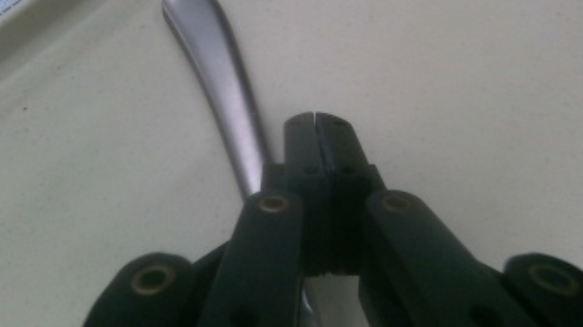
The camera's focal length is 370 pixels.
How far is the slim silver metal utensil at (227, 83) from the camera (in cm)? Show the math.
True size ≈ 1.4 cm
Edges: (205, 94), (246, 76)
Apparent size = √((246 − 205)² + (94 − 76)²) = 45 px
Distance from the camera = focal length × true size / apparent size = 370 × 1.4 / 45 = 11.5 cm
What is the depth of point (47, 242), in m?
0.10
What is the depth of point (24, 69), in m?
0.11
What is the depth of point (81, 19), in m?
0.12
